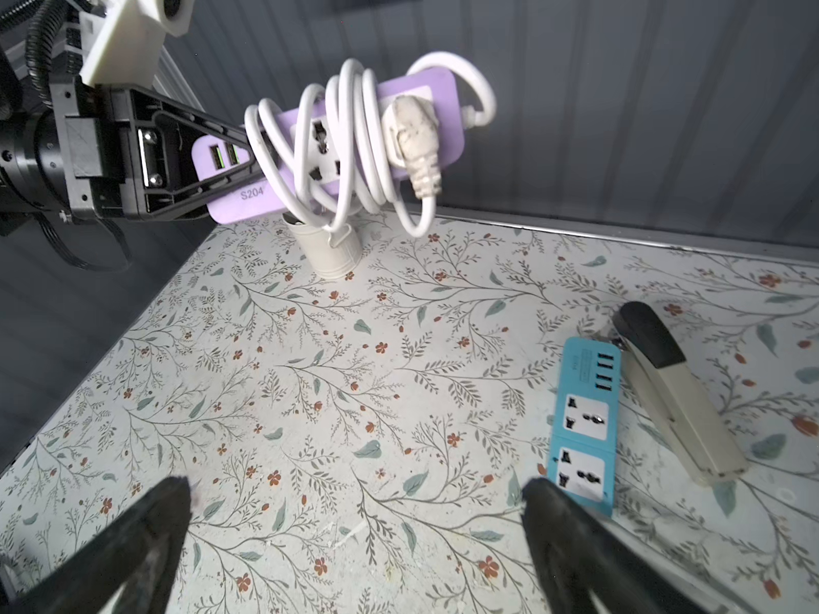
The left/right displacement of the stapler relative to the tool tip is 26.8 centimeters to the right.
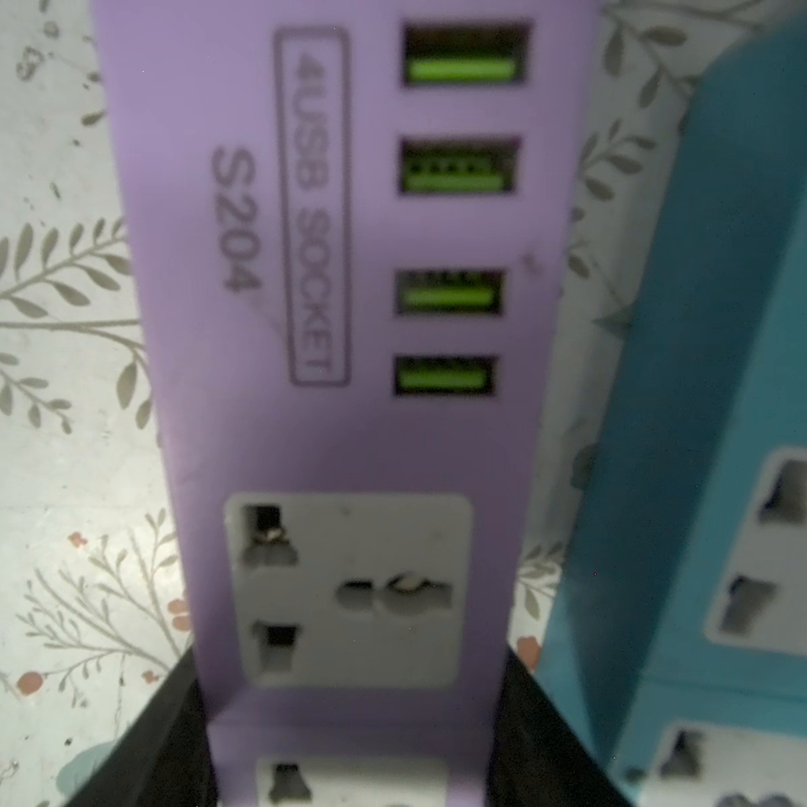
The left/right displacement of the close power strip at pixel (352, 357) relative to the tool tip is 0.1 centimeters to the left.
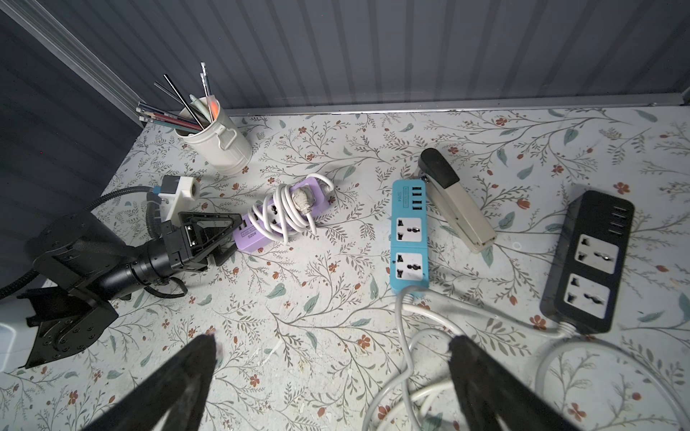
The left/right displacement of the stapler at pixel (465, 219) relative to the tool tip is 17.1 centimeters to the right.
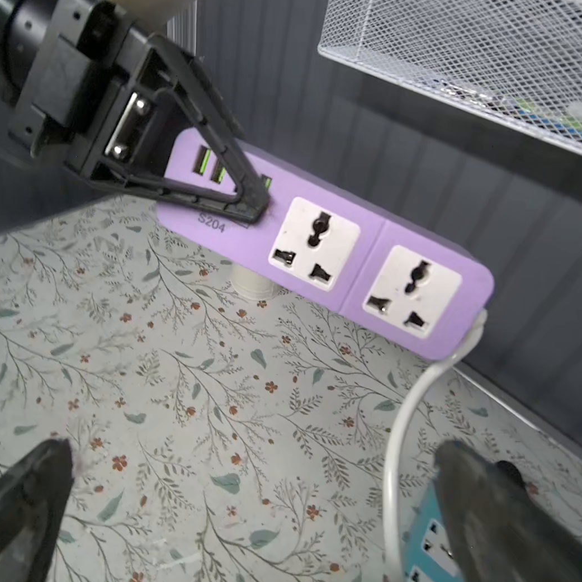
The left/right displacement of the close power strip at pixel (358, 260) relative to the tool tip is 4.5 centimeters to the right.
